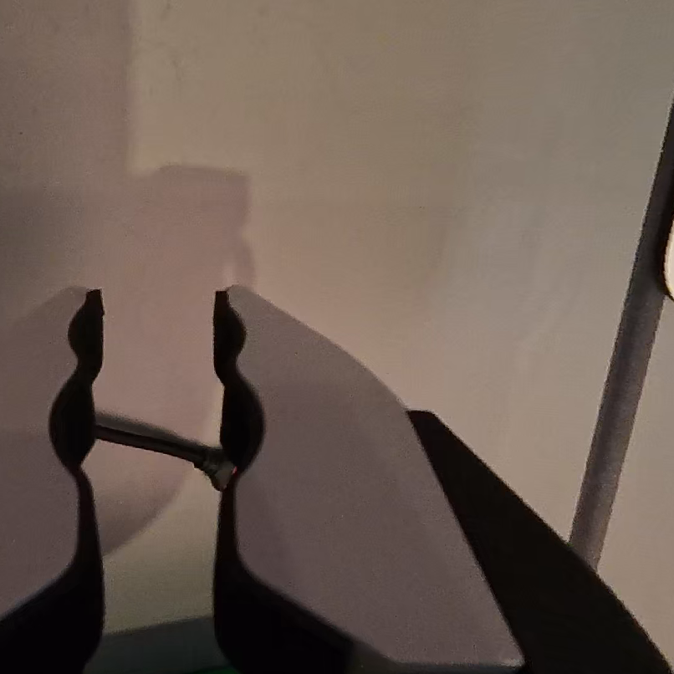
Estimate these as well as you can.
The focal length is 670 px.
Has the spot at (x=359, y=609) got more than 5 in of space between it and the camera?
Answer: No
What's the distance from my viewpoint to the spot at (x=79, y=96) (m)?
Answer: 0.176 m
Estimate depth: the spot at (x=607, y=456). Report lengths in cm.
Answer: 35.4 cm
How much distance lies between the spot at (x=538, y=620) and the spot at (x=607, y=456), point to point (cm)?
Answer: 29.7 cm
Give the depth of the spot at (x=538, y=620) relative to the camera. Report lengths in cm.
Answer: 7.5 cm
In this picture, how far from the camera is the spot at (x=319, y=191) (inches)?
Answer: 8.9 in
